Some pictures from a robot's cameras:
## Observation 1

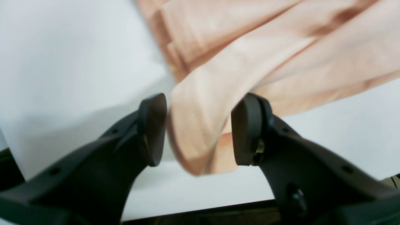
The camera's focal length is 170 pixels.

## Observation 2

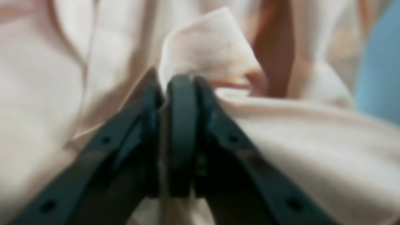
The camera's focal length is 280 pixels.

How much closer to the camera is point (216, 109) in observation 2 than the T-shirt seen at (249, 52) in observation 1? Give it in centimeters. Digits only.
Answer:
4.6
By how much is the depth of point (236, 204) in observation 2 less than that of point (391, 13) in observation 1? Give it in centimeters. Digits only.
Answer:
4.2
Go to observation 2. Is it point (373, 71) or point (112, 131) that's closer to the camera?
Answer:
point (112, 131)
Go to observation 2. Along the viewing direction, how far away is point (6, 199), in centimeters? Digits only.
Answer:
11.7
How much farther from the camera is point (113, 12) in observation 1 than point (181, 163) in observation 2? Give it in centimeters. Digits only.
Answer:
7.3
